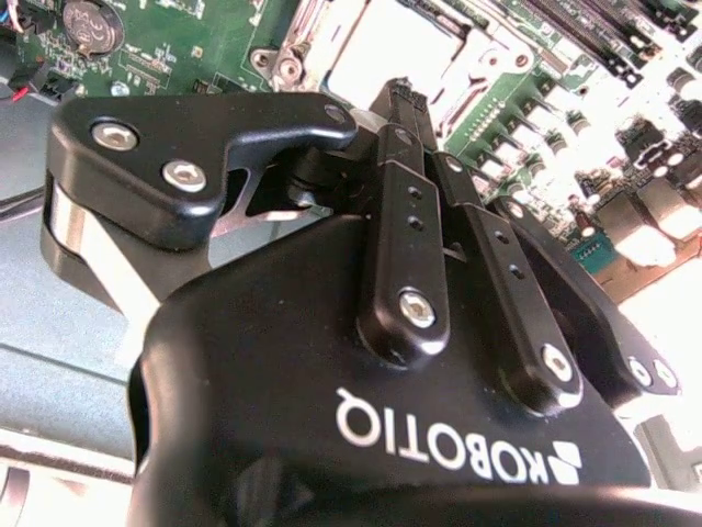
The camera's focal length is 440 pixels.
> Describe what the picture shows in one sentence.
A black robotic gripper with white lettering reaches over a green circuit board with a shiny, bright square part near its fingertips.
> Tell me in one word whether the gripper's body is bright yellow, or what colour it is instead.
Black
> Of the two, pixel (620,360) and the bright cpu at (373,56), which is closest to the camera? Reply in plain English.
It looks like pixel (620,360) is nearer.
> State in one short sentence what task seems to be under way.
The robot seems to be working on a computer motherboard, near its processor socket.
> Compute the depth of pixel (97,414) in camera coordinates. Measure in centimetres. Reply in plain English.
12.8 cm from the camera.
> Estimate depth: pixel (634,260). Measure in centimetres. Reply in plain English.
Looks like 21.3 cm.
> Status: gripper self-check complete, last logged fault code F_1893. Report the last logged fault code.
Fault code F_1893
